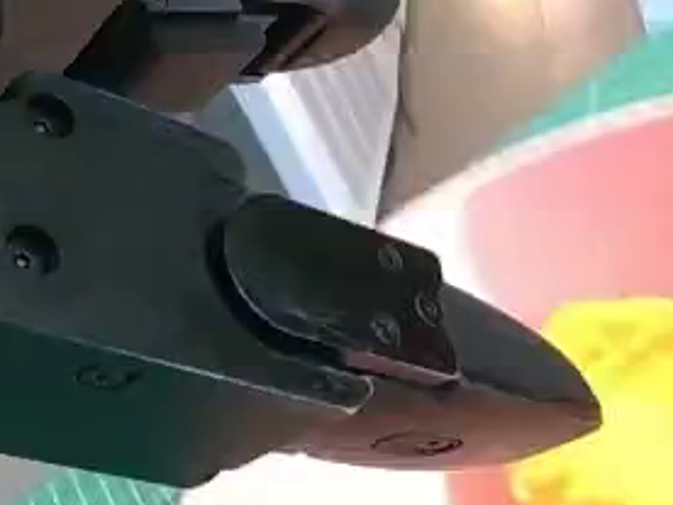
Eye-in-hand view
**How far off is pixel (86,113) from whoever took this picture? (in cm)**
8.6 cm

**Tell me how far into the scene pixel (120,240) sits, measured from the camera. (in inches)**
3.3 in

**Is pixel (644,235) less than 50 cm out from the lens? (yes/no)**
yes

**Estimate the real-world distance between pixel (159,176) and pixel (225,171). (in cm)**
0.8 cm

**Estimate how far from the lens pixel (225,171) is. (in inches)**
3.8 in

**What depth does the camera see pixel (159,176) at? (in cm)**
8.9 cm

